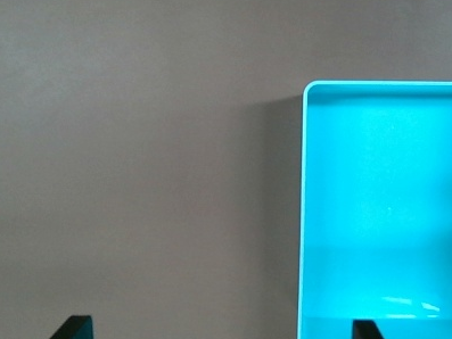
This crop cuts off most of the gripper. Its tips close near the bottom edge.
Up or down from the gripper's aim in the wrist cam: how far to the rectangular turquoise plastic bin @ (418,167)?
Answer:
up 13 mm
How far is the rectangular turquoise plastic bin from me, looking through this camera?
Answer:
554 mm
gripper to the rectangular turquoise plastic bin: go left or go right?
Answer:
right
